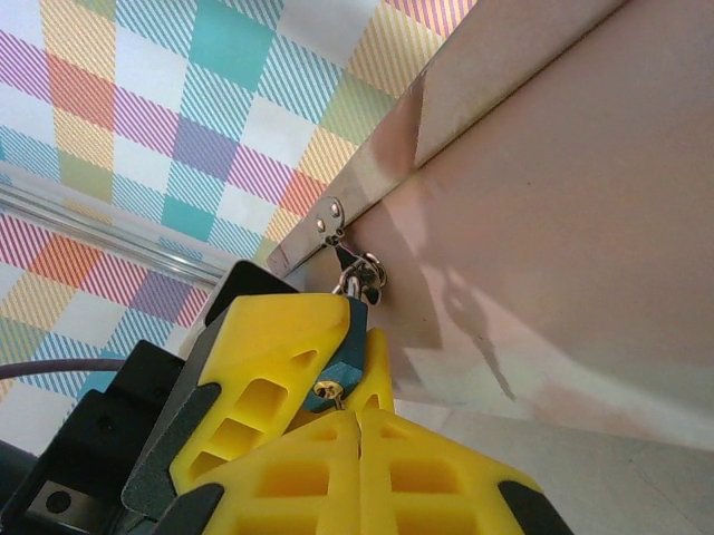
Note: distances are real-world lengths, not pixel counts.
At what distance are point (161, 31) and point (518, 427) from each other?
562 millimetres

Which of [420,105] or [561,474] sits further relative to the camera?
[561,474]

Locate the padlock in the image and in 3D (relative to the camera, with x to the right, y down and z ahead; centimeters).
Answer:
(359, 340), at (0.2, 1.8, 11.3)

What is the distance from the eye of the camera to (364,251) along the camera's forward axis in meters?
0.141

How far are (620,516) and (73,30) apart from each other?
70.3cm

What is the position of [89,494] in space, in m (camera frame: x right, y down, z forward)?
(-0.076, 0.066, 0.126)

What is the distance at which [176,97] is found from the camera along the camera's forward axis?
0.585 metres

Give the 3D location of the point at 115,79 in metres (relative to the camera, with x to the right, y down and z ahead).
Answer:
(-0.315, -0.253, 0.579)

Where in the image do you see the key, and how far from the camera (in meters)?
[337,399], 0.116 meters

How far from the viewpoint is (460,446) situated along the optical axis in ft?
0.244

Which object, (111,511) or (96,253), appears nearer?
(111,511)

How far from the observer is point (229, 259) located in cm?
85.3

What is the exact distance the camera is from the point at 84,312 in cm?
75.9

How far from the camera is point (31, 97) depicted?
0.625m

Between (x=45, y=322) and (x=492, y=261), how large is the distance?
0.835 m

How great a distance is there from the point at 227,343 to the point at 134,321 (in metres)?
0.769

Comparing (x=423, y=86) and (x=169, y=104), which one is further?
(x=169, y=104)

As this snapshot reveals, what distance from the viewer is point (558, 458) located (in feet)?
0.765

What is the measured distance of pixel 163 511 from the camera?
0.357 feet
